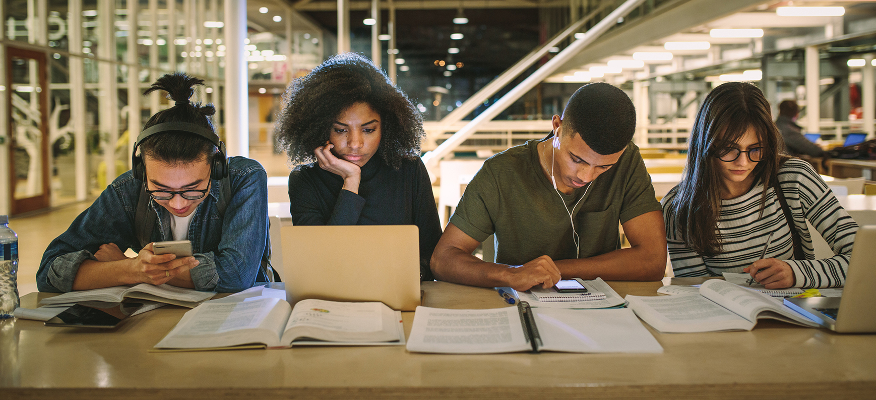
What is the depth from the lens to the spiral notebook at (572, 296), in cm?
132.3
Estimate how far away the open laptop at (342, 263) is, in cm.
126.0
